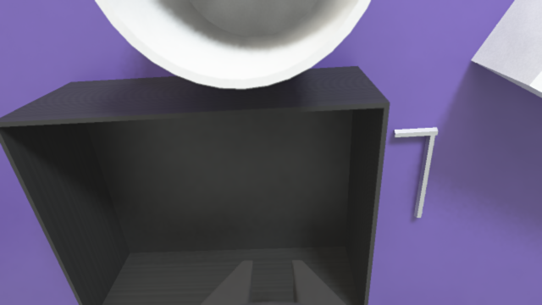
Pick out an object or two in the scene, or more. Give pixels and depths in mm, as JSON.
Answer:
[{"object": "bin", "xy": [204, 184], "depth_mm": 221}, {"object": "hex key", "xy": [425, 160], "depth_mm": 208}]

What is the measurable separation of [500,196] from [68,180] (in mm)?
269

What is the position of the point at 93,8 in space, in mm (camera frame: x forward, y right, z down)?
(175, -93, -75)

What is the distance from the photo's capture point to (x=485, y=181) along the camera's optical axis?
21.9 centimetres

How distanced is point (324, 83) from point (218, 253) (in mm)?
151

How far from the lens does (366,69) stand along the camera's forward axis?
7.34 inches

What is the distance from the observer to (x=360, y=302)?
197 mm

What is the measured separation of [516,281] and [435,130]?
16.0 centimetres

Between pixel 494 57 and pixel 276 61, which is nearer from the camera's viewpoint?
pixel 276 61

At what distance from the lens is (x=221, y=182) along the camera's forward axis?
22.0 cm

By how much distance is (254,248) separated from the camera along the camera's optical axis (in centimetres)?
24.6

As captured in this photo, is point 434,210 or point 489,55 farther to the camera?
point 434,210

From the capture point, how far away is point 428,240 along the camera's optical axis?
0.243 meters

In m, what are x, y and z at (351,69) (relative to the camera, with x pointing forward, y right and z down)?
(0.180, 0.043, -0.045)

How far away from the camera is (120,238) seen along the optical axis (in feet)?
0.780

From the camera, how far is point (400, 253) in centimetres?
24.9

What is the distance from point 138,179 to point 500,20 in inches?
8.97
